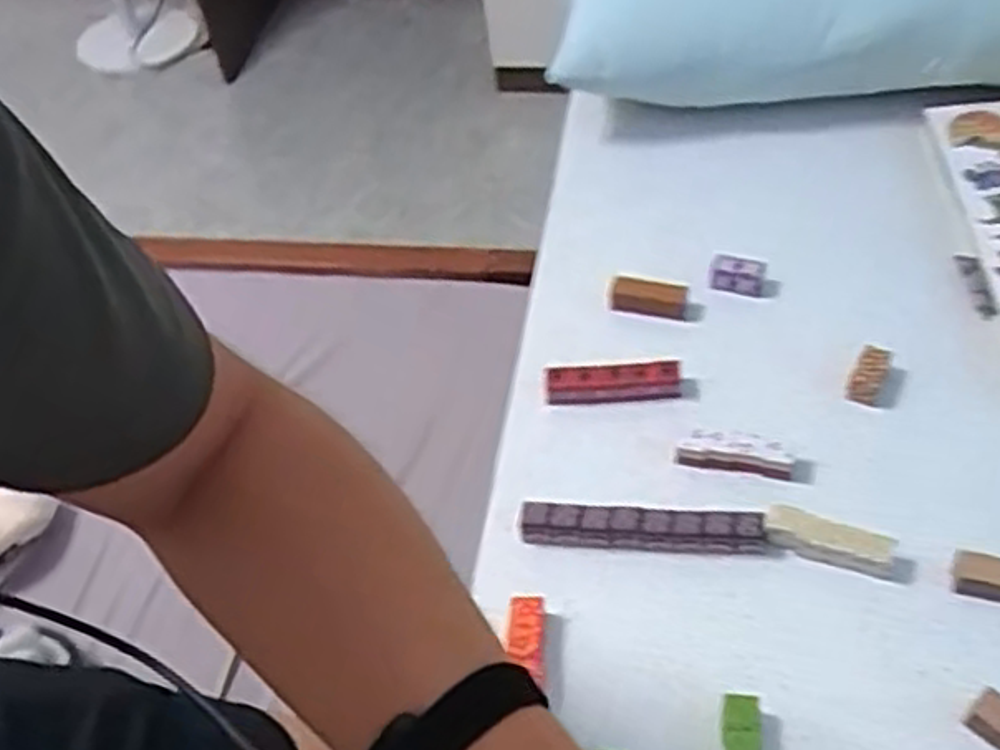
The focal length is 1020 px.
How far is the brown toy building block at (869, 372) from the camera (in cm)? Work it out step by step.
Endpoints: (880, 347), (858, 403)
Actual size ~ 4.5 cm
Size in pixels = sqrt((880 - 858)**2 + (403 - 347)**2) = 60 px
Distance from the camera = focal length * actual size / size in pixels = 1020 * 4.5 / 60 = 76.5 cm
